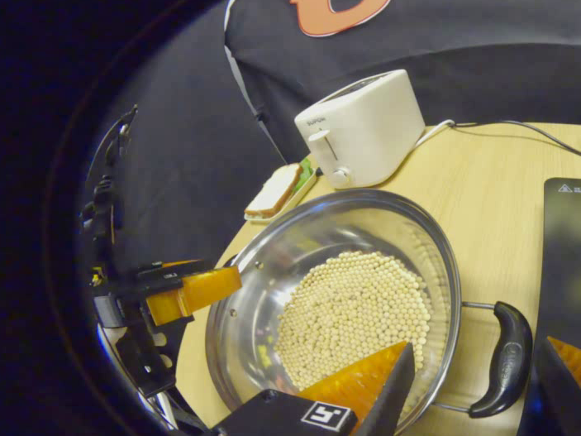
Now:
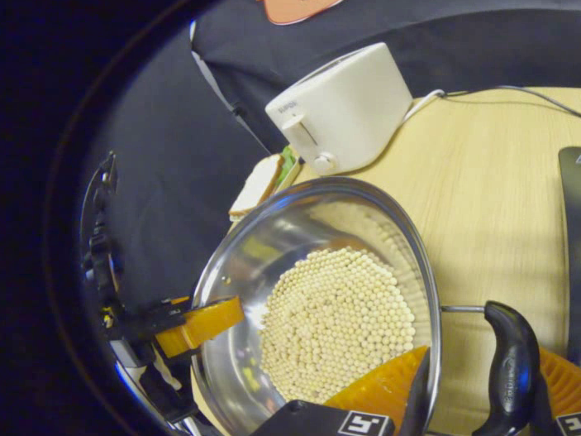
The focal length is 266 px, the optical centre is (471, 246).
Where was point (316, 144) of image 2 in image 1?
[336, 158]
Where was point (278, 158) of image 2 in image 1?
[297, 167]
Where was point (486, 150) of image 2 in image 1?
[485, 178]
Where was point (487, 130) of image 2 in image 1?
[488, 160]
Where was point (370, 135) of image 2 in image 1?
[385, 156]
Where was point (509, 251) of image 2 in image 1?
[495, 265]
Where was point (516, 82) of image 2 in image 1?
[518, 117]
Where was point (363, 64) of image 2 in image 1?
[385, 88]
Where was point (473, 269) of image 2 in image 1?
[463, 279]
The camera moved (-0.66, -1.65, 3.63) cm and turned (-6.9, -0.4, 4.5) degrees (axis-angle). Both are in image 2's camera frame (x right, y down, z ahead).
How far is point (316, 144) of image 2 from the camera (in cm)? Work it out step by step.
Same point in image 1: (336, 158)
Lens distortion: too large to triangulate
Depth ~ 28.1 cm
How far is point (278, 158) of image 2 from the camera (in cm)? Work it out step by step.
Same point in image 1: (297, 167)
Lens distortion: too large to triangulate
Depth ~ 36.5 cm
